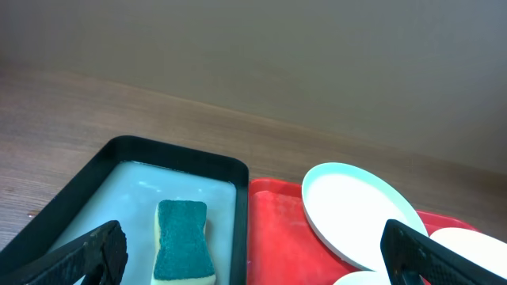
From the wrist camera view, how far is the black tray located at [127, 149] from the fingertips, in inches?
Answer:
Approx. 12.3 in.
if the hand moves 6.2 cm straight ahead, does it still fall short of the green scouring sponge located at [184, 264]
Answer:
Yes.
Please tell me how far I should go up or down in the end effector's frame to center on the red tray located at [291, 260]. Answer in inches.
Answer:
7.1 in down.
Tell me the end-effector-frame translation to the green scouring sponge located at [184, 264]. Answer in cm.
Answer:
6.2 cm to the left; 12.6 cm down; 8.6 cm forward.
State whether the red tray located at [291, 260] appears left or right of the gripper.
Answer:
Right.
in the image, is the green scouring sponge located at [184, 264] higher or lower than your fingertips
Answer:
Lower.
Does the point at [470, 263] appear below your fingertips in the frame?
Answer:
Yes.
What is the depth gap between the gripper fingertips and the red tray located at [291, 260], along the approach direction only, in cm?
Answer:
Approx. 13.7 cm.
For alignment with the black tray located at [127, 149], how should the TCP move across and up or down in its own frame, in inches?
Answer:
6.9 in to the left; 3.6 in down.
